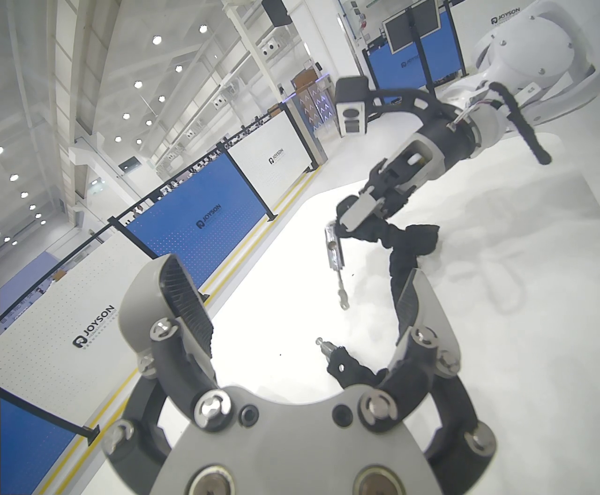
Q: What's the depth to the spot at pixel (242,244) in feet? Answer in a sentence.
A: The distance between the lens and the spot at pixel (242,244) is 9.7 feet.
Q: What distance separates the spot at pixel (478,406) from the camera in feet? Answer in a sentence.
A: The spot at pixel (478,406) lies at roughly 0.5 feet from the camera.
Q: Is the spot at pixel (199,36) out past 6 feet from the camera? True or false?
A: True.
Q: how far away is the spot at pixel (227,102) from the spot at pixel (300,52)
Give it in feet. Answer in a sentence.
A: As the crow flies, the spot at pixel (300,52) to the spot at pixel (227,102) is 6.4 feet.
